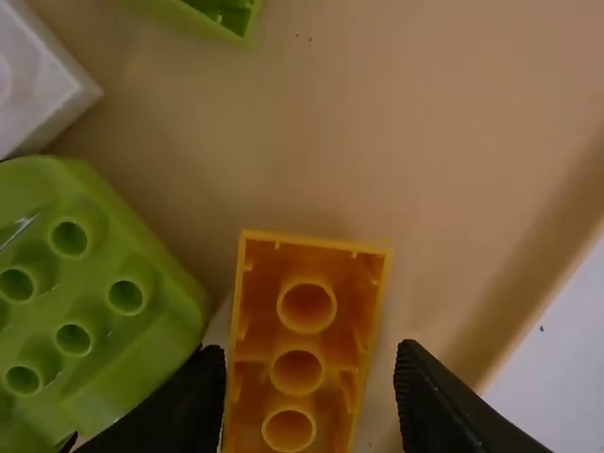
The TCP must translate sideways to align with the bright green block at x=95, y=306, by 44 millimeters left.
Projected onto the approach axis, the distance from the fingertips to the white block at x=38, y=79 comes to 12 millimeters.
To bring the tool in line with the white block at x=38, y=79, nudge it left.
